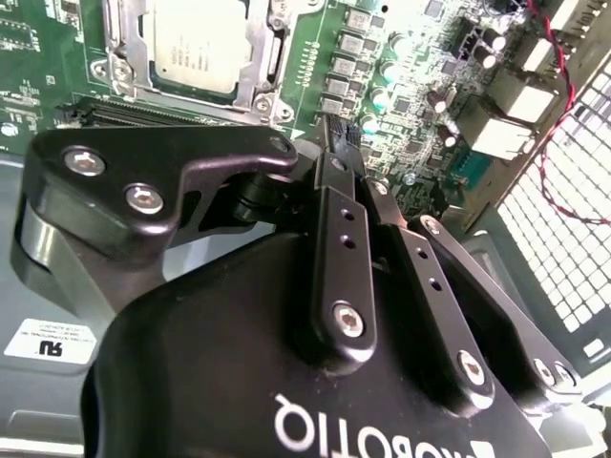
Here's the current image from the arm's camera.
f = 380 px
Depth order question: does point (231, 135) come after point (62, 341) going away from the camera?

no

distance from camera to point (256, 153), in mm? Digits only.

110

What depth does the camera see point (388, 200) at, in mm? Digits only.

137

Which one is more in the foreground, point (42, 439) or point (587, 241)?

point (42, 439)

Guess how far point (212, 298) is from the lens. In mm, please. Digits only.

69

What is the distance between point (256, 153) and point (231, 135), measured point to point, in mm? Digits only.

9

